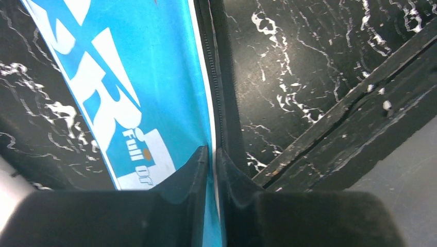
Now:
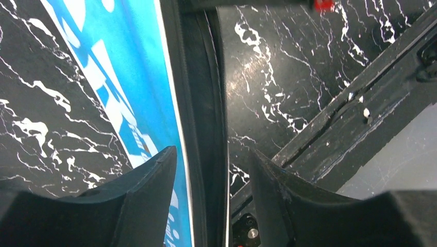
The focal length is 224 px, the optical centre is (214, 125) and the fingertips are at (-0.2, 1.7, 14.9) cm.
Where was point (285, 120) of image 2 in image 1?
[300, 110]
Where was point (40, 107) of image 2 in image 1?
[70, 92]
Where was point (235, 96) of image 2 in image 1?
[251, 85]
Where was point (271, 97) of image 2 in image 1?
[287, 87]
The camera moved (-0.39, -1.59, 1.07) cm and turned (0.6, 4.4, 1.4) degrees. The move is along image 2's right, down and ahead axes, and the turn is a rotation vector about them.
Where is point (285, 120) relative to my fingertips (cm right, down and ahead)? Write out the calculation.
Same point in image 1: (300, 110)
Lens distortion: small
With the camera's turn undone = (300, 110) rotated by (-0.6, -4.4, -1.4) degrees = (280, 111)
Disparity in y = 111 - 120 = -9 px, too small to triangulate
Depth by eye ≈ 36.9 cm
Right of the camera = (x - centre x) · depth / focal length = (285 - 214) · 36.9 / 224 = 11.7 cm
Down from the camera = (y - centre y) · depth / focal length = (120 - 125) · 36.9 / 224 = -0.8 cm
From the fingertips = (right, down, depth) - fingertips = (11.7, -0.8, 36.9) - (-0.2, 1.7, 14.9) = (11.9, -2.5, 22.0) cm
Between the fingers? no
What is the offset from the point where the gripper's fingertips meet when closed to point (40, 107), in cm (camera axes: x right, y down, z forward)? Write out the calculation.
Same point in image 1: (70, 92)
Lens distortion: small, but the point shifts too little to triangulate reliably
Depth by eye ≈ 28.9 cm
Right of the camera ≈ -22.7 cm
Down from the camera ≈ -2.4 cm
From the fingertips = (right, down, depth) - fingertips = (-22.7, -2.4, 28.9) - (-0.2, 1.7, 14.9) = (-22.5, -4.1, 14.0) cm
Between the fingers? no
